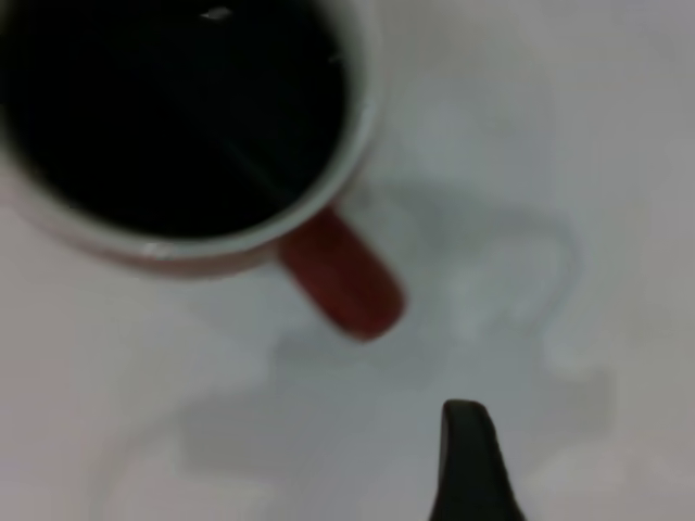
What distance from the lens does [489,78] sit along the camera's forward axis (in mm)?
239

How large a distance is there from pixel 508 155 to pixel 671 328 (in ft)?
0.318

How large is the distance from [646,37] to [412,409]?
16.7cm

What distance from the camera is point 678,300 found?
0.863 ft

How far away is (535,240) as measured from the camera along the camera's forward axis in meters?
0.247

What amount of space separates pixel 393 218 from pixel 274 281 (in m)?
0.048

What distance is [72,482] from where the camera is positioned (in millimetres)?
215

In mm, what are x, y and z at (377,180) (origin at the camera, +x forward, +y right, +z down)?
(232, 13, -30)

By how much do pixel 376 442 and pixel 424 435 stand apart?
0.059ft

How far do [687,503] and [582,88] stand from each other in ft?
0.562

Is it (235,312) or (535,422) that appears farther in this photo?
(535,422)

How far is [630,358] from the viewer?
0.851 ft

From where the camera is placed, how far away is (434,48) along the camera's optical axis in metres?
0.234

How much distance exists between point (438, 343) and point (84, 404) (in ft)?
0.401

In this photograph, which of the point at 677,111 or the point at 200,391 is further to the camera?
the point at 677,111

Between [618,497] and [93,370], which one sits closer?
[93,370]

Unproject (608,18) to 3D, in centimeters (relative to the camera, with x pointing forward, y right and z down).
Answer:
(24.9, 10.0, -9.2)

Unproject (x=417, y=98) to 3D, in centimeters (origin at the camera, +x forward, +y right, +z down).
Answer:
(23.4, 2.7, -5.9)

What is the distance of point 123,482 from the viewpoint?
21.9cm

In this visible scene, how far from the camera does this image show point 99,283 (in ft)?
0.700

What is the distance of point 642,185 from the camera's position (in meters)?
0.256
